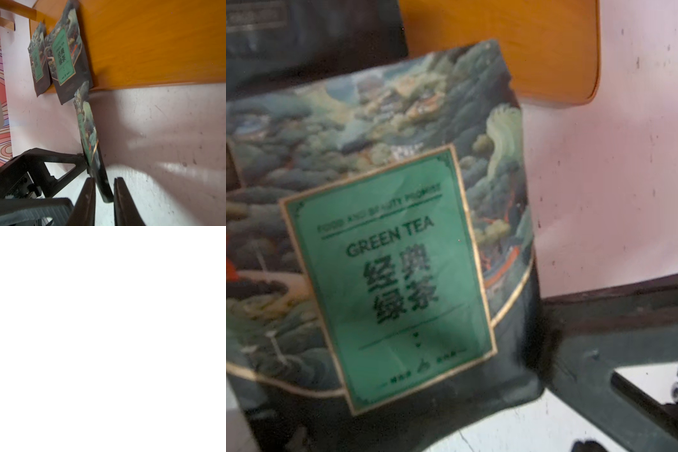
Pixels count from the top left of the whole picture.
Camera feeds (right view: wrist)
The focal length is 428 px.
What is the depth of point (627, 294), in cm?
12.7
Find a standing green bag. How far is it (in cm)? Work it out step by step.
Pixel: (389, 276)
Opposite edges: (305, 85), (458, 428)
Size in the image = √((458 - 305)² + (428 - 85)²) = 376 px
Physical size ≈ 8.3 cm
Distance = focal length × physical size / size in the image = 428 × 8.3 / 376 = 9.4 cm
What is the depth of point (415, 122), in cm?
8.9
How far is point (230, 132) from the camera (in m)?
0.076
